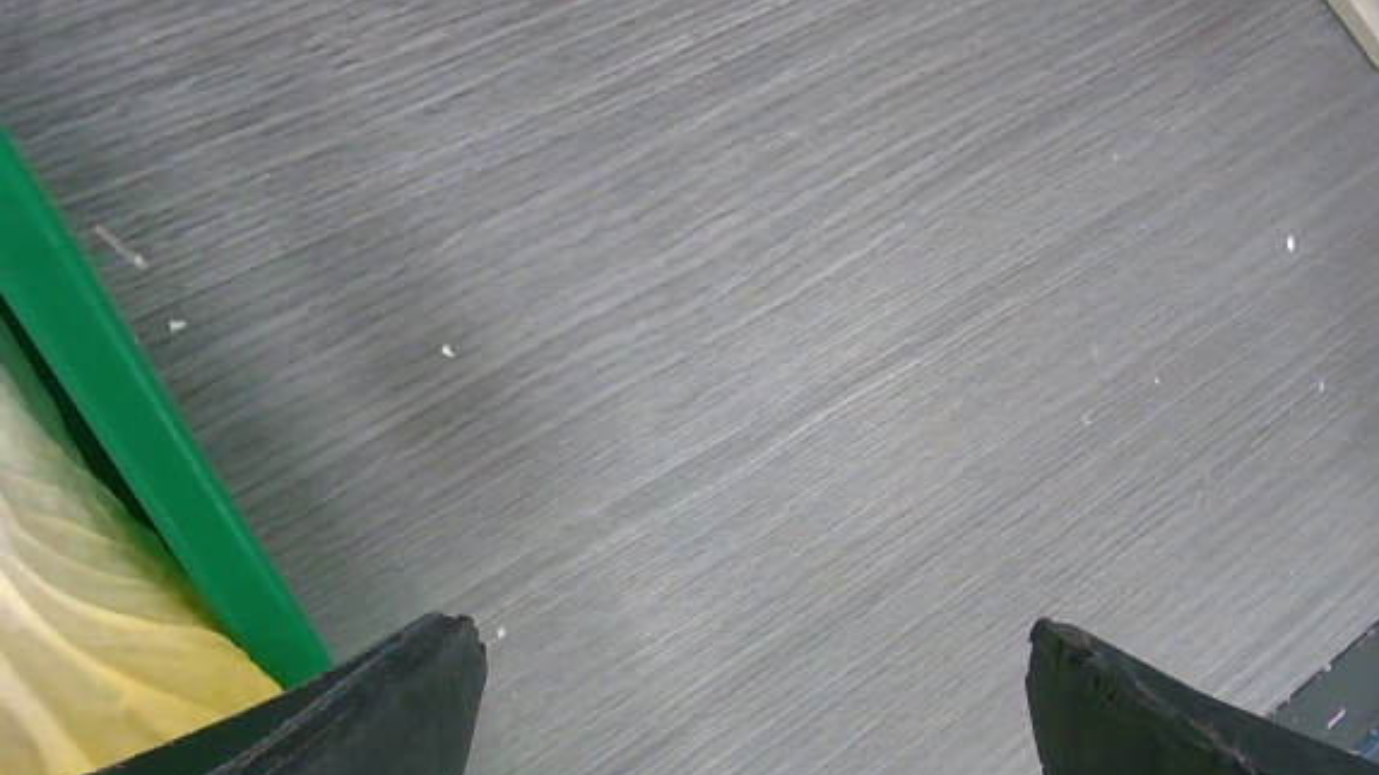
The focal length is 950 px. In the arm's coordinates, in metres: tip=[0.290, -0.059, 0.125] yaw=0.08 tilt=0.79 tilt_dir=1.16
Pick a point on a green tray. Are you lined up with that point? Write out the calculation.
Green tray: pixel (131, 434)
Where the gripper would land if lowered straight down: (569, 514)
Offset right in the image ≈ -0.087 m
Offset up in the image ≈ 0.031 m
Image right, in the arm's axes = (cos(yaw), sin(yaw)) = (cos(0.08), sin(0.08)) = (0.997, 0.080)
Image up, in the arm's axes = (-sin(yaw), cos(yaw)) = (-0.080, 0.997)
Move = offset right × image right + offset up × image up = -0.087 × (0.997, 0.080) + 0.031 × (-0.080, 0.997) = (-0.089, 0.024) m
Goal = tip + move = (0.290, -0.059) + (-0.089, 0.024) = (0.201, -0.035) m
Length of the move = √((-0.089)² + 0.024²) = 0.092 m
Lined up (within 0.02 m)? 0.092 ≥ 0.02, so no
